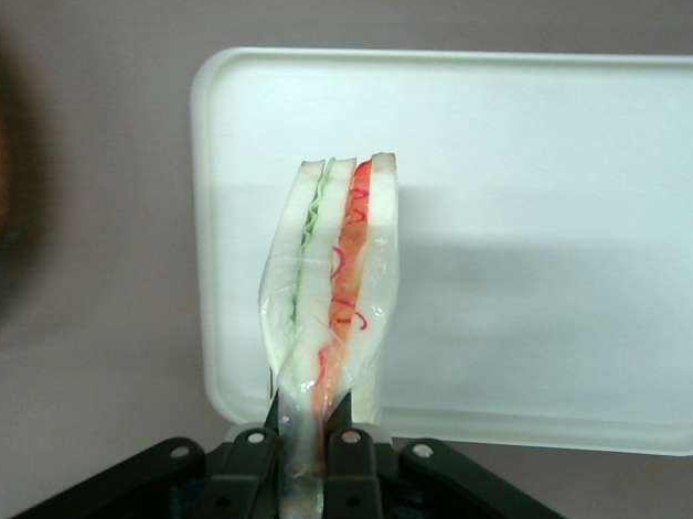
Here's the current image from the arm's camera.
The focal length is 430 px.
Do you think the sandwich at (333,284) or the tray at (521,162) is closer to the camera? sandwich
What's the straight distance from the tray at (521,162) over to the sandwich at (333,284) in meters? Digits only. 0.194
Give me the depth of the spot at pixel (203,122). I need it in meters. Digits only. 0.288
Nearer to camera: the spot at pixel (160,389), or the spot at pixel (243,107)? spot at pixel (243,107)
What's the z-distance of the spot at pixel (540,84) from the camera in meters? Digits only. 0.269
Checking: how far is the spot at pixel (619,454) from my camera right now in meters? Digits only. 0.320
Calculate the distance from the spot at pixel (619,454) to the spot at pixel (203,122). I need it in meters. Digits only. 0.389
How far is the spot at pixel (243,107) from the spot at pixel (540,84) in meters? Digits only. 0.191
